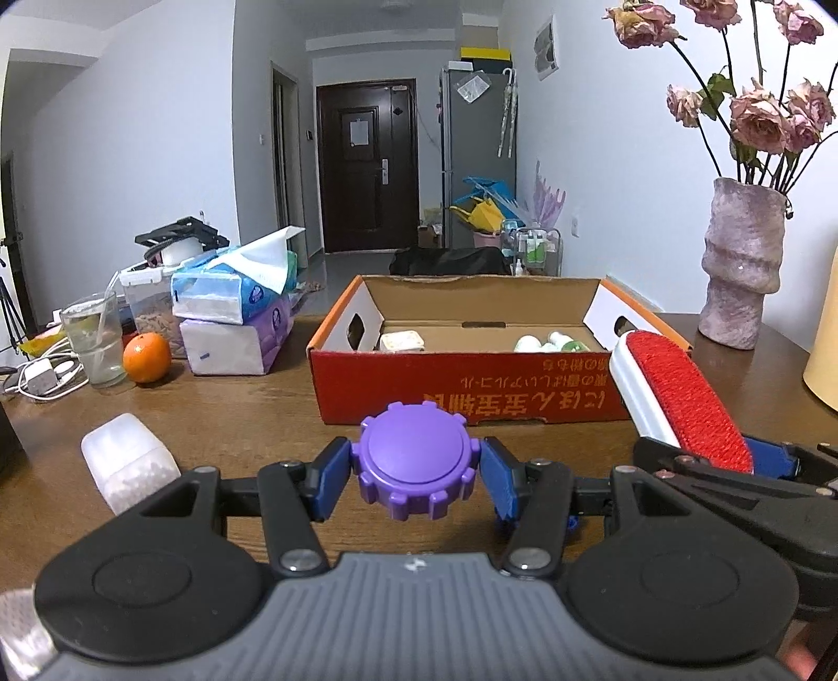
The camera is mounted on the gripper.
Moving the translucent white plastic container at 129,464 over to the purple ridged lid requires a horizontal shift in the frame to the right.
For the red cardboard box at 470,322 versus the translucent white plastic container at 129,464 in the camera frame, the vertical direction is up.
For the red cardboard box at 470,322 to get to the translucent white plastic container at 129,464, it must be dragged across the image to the left.
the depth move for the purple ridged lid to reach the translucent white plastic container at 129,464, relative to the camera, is farther
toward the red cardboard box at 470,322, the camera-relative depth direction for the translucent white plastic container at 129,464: farther
